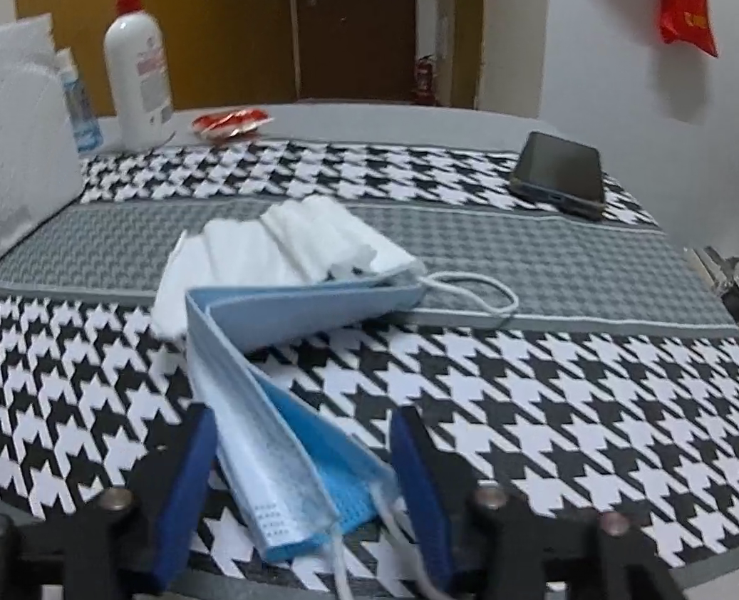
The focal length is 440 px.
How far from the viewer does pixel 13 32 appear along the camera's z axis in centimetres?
18.4

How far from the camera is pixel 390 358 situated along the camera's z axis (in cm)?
17.8

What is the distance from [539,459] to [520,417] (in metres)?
0.019

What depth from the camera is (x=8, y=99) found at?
200mm

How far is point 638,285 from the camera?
0.228 m

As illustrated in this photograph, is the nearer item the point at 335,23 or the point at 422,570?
the point at 422,570

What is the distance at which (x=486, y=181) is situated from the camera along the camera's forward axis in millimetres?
329

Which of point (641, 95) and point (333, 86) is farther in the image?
point (333, 86)

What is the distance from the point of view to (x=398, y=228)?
263 mm

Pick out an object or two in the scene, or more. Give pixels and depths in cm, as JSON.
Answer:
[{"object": "white pump bottle", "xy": [137, 80], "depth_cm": 34.0}, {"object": "masks", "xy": [294, 330], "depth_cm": 16.0}, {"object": "dark phone", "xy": [558, 173], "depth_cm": 32.6}, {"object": "desk", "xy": [551, 387], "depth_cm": 16.7}, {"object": "small red packet", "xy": [230, 125], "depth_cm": 38.1}]

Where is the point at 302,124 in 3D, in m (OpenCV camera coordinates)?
(-0.066, -0.186, 0.432)

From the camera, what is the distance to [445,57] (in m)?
2.729

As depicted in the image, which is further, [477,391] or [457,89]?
[457,89]

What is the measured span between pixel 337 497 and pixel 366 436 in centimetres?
3.0

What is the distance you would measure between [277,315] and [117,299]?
0.363ft

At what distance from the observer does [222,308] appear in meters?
0.133

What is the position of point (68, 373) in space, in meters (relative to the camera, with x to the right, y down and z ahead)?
(-0.131, 0.033, 0.157)

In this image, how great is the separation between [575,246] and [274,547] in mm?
239
